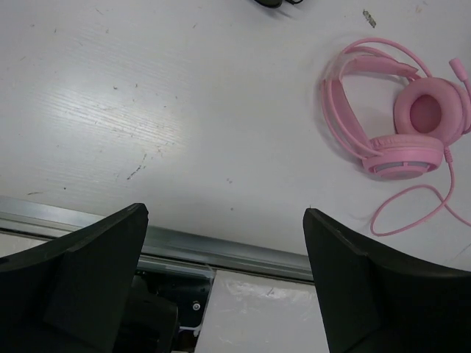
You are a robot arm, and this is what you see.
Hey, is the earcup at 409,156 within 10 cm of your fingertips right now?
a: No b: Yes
a: No
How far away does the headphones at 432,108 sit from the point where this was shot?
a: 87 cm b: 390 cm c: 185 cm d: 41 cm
d: 41 cm
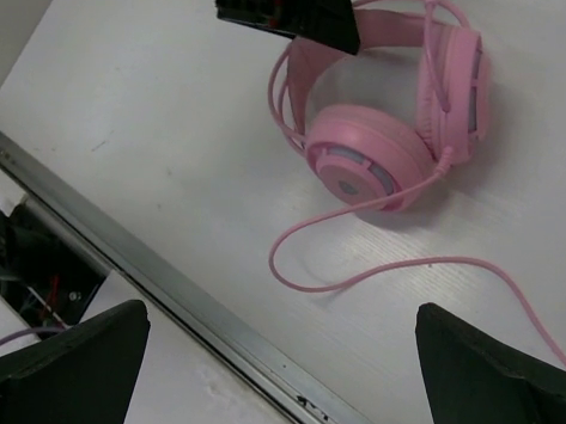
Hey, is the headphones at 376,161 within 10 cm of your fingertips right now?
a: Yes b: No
b: No
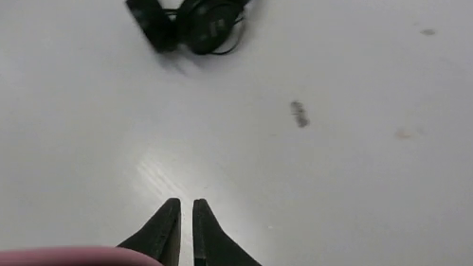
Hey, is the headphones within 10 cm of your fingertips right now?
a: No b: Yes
a: No
